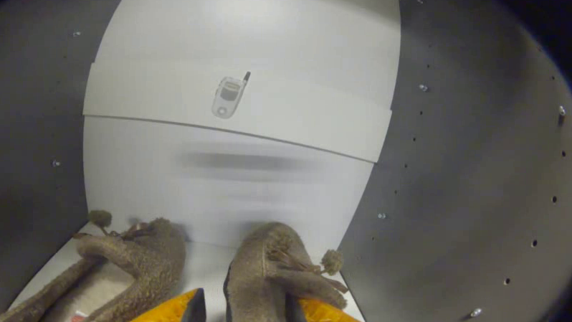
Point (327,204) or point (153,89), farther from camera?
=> point (327,204)
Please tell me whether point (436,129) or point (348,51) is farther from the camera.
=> point (348,51)
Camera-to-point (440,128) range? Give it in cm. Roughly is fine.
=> approx. 18 centimeters
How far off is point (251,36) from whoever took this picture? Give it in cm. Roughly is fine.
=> approx. 21 centimeters
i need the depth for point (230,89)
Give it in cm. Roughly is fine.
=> approx. 22 centimeters
